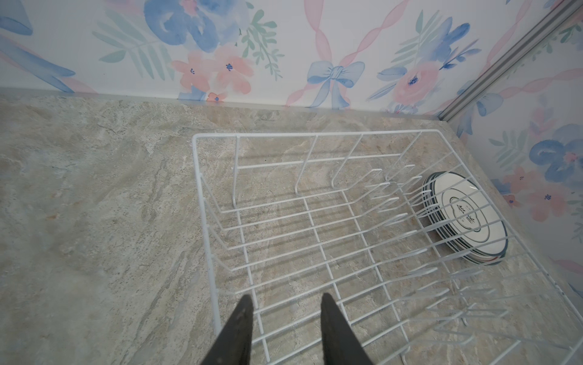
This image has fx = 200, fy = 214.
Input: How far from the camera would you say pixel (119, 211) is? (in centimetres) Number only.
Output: 27.0
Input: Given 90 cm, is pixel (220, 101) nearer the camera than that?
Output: Yes.
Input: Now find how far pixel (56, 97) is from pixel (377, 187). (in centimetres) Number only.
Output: 58.5
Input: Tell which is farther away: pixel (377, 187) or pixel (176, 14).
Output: pixel (377, 187)
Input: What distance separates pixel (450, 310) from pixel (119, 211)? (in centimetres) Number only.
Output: 53.2
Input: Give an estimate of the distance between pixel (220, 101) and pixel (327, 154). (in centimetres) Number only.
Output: 25.4
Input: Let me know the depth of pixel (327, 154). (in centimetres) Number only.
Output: 44.0
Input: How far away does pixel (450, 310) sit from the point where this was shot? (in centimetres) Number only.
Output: 34.6
